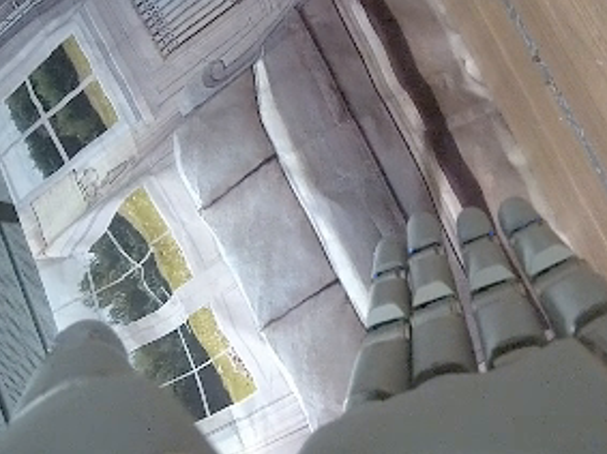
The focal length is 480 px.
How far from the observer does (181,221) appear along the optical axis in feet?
2.544

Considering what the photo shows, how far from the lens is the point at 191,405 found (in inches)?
32.54

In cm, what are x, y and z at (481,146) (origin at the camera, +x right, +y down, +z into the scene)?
(25.3, -10.5, 65.3)

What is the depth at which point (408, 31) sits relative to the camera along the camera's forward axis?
2.309 ft

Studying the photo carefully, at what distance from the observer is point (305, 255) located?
27.29 inches

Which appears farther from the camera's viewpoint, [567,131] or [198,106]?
[198,106]

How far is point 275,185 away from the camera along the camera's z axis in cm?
71.0

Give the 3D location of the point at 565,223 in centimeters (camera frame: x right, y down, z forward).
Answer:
(34.0, -0.5, 57.6)

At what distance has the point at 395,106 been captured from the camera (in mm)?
681

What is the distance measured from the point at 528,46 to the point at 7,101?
0.944 metres

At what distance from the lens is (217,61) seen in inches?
33.82

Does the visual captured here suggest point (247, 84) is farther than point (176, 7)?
No

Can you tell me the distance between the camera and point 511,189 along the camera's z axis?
0.634 meters

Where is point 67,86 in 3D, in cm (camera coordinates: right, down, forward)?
(-40.1, -22.3, 95.9)

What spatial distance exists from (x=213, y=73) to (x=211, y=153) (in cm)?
16.8

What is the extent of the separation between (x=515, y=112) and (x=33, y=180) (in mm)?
848

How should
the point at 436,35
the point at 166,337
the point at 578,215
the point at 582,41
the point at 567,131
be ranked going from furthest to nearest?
the point at 166,337
the point at 436,35
the point at 578,215
the point at 567,131
the point at 582,41

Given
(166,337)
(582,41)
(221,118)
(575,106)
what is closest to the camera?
(582,41)

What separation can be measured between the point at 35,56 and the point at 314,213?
0.627 m

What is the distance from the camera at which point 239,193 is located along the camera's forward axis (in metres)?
0.732

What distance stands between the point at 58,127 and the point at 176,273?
0.372 metres

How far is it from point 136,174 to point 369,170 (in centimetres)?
37.5

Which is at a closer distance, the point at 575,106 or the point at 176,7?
the point at 575,106
